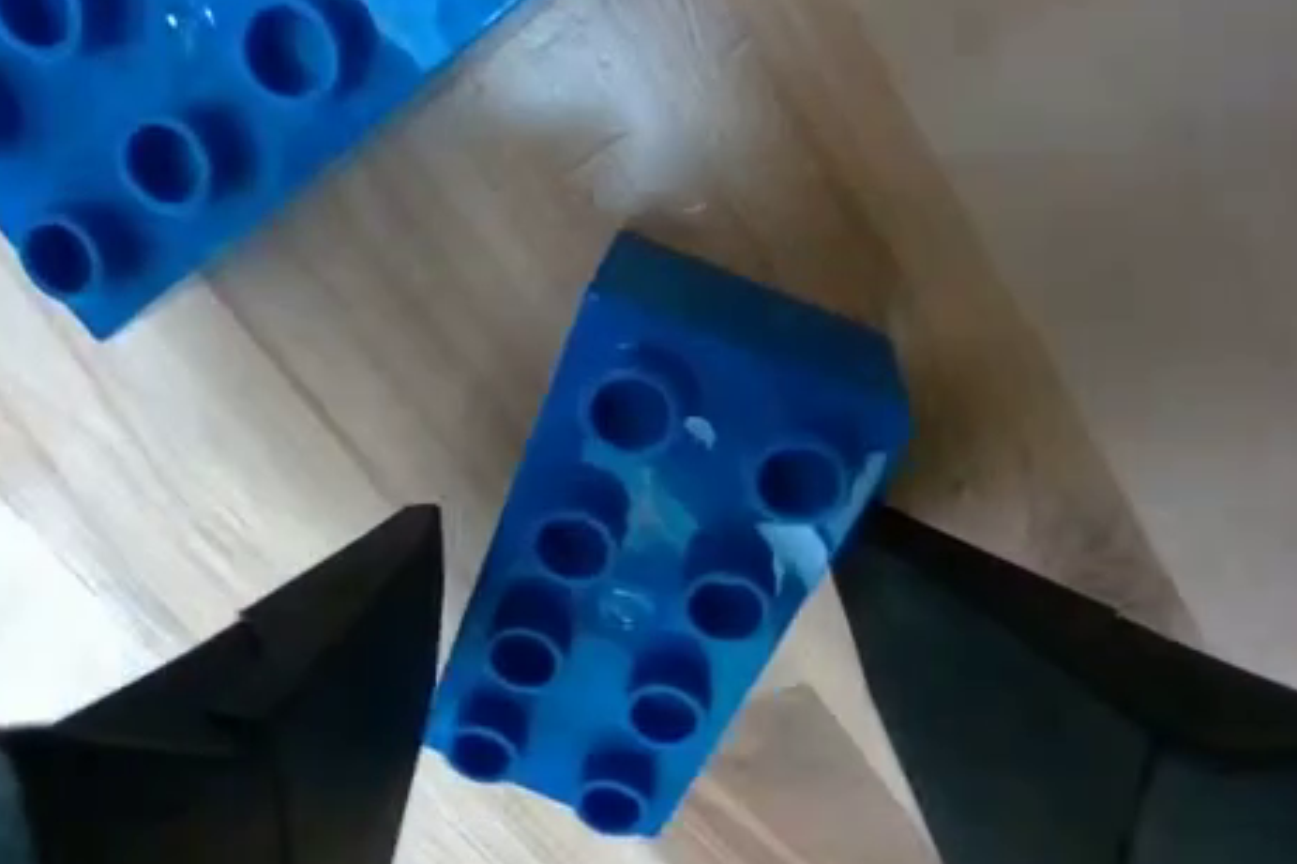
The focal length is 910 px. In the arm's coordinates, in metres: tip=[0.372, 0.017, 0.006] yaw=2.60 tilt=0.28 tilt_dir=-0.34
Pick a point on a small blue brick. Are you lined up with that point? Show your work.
Small blue brick: at (659, 581)
Going straight down, the gripper lands at: (641, 549)
Offset right in the image ~ 0.006 m
Offset up in the image ~ 0.008 m, ignoring height (the point only appears below the landing spot because of the viewpoint)
Image right, in the arm's axes = (cos(yaw), sin(yaw)) = (cos(2.60), sin(2.60)) = (-0.857, 0.516)
Image up, in the arm's axes = (-sin(yaw), cos(yaw)) = (-0.516, -0.857)
Move = offset right * image right + offset up * image up = 0.006 * (-0.857, 0.516) + 0.008 * (-0.516, -0.857) = (-0.009, -0.004) m
New position = tip + move = (0.372, 0.017) + (-0.009, -0.004) = (0.363, 0.013) m
Distance to move = sqrt((-0.009)**2 + (-0.004)**2) = 0.010 m
Lined up (within 0.02 m)? 0.010 < 0.02, so yes
